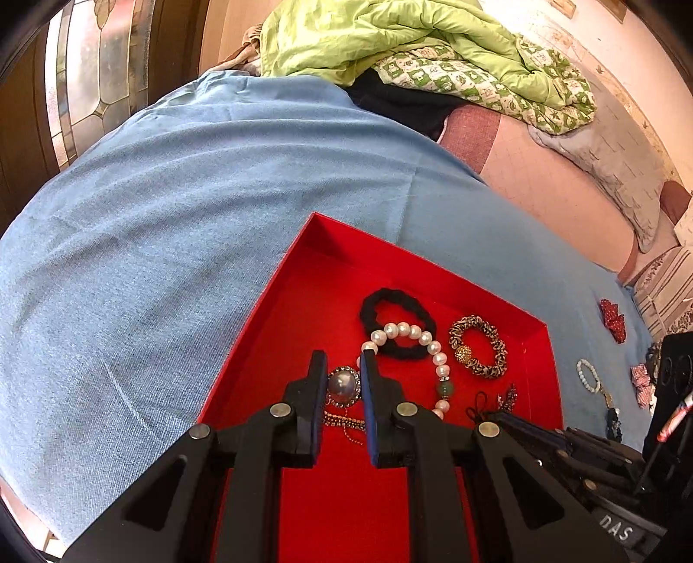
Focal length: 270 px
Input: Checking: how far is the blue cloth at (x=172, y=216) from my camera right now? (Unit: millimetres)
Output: It's 179 millimetres away.
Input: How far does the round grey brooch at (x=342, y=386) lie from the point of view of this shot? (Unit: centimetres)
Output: 11.2 centimetres.
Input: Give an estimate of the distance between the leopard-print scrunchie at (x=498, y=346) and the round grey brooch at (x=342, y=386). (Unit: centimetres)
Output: My estimate is 16.0 centimetres.
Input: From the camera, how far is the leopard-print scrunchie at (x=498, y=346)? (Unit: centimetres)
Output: 19.9 centimetres.
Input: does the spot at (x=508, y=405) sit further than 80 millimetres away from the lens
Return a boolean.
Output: True
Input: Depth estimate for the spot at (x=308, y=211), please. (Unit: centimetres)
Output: The depth is 23.5 centimetres.
